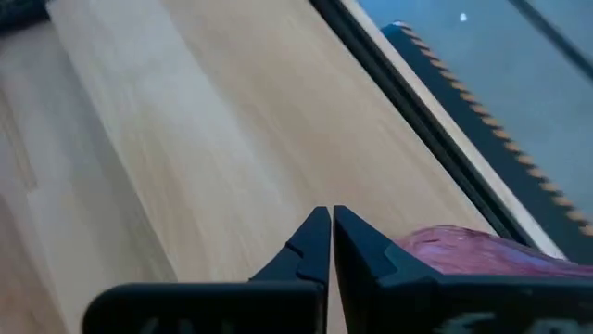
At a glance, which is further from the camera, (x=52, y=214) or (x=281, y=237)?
(x=52, y=214)

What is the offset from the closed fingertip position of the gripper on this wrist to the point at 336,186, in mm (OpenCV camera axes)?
(13, -5, 105)

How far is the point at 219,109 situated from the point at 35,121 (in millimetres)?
190

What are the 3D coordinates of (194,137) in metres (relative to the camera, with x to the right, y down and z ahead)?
(-0.082, -0.022, 0.226)

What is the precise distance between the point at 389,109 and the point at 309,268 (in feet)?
0.633

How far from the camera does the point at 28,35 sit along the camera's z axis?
30.7 centimetres

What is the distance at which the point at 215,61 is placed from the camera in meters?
0.247

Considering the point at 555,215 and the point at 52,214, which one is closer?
the point at 52,214

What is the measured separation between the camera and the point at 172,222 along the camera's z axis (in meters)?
0.207

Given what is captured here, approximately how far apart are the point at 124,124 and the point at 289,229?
0.492 ft

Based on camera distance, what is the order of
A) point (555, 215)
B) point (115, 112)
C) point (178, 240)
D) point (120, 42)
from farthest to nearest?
point (555, 215) > point (120, 42) > point (115, 112) > point (178, 240)

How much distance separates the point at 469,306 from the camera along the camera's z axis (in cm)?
3.5

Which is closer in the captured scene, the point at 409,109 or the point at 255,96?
the point at 255,96

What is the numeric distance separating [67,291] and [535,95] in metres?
1.588

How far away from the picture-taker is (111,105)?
0.768 feet

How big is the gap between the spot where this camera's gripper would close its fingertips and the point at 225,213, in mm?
119

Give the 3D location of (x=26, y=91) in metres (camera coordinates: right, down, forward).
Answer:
(-0.267, -0.072, 0.287)

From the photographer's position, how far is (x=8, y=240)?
245mm

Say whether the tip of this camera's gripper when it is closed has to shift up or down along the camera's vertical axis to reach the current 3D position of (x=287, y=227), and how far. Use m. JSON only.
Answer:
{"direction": "down", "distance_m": 0.023}

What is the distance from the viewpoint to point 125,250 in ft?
0.797

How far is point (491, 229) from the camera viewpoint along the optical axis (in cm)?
20.3

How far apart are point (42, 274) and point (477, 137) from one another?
52.07 inches

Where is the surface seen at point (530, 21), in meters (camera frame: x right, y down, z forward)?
(1.033, -0.657, 1.354)

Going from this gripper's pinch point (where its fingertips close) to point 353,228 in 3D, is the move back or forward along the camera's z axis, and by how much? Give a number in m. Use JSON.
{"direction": "back", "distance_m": 0.025}

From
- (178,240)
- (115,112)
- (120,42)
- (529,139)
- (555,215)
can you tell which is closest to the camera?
(178,240)

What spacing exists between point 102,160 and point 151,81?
3.48 inches

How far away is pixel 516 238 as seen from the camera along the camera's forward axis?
0.230 meters
